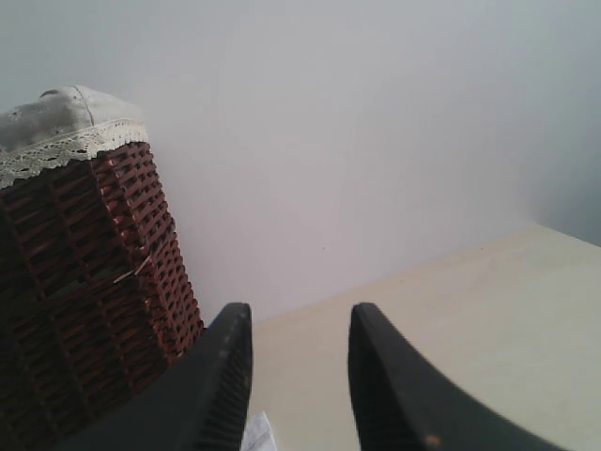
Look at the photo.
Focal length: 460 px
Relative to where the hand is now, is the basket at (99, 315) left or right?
left

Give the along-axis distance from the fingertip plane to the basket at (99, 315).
27.1 centimeters

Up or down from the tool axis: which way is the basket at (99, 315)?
down

